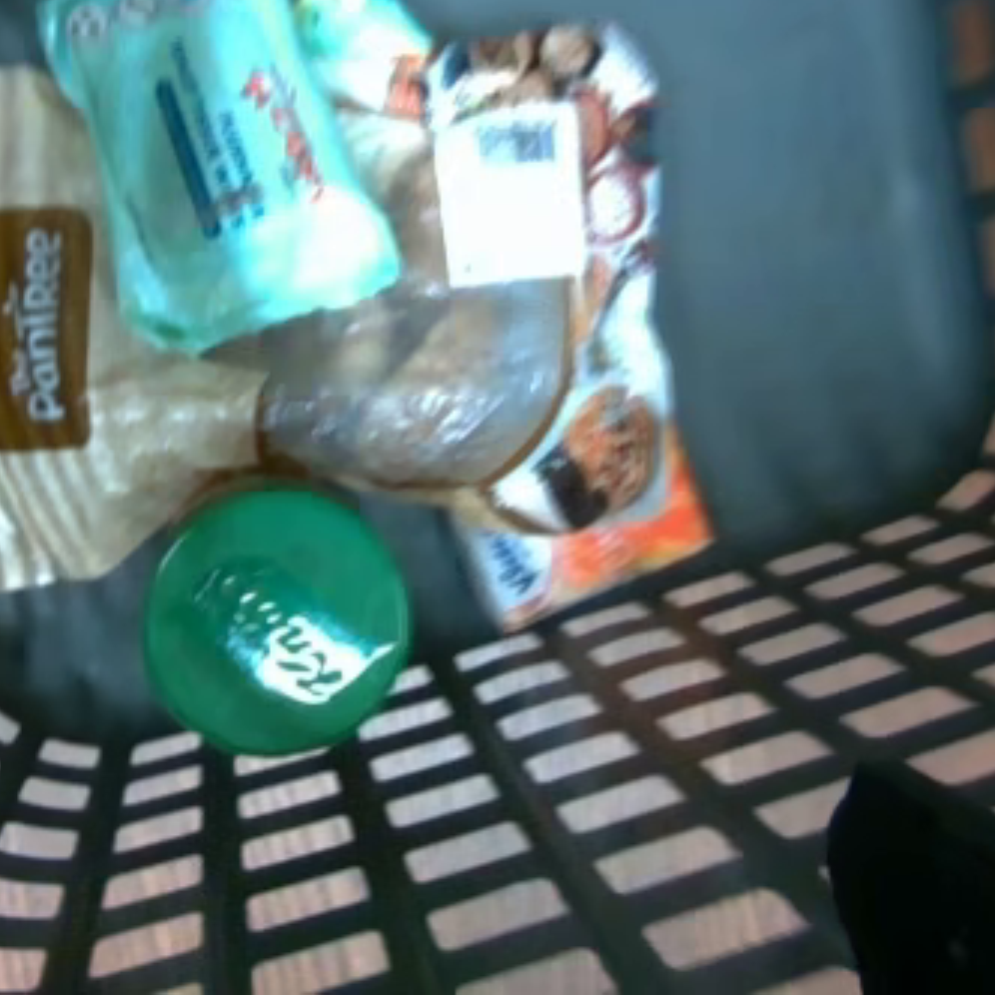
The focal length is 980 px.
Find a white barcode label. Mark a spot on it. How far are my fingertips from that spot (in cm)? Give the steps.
Where the fingertips would meet: at (355, 803), depth ~ 9.5 cm
White barcode label: at (510, 151), depth ~ 27.0 cm
Forward = object depth - fingertip depth = 27.0 - 9.5 = 17.5 cm
Right of the fingertips ~ 4.1 cm
Down from the fingertips ~ -11.9 cm
Total distance = sqrt(forward**2 + right**2 + down**2) = sqrt(17.5**2 + 4.1**2 + (-11.9)**2) = 21.6 cm
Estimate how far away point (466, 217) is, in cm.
26.8
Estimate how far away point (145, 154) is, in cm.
25.7
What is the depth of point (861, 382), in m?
0.34
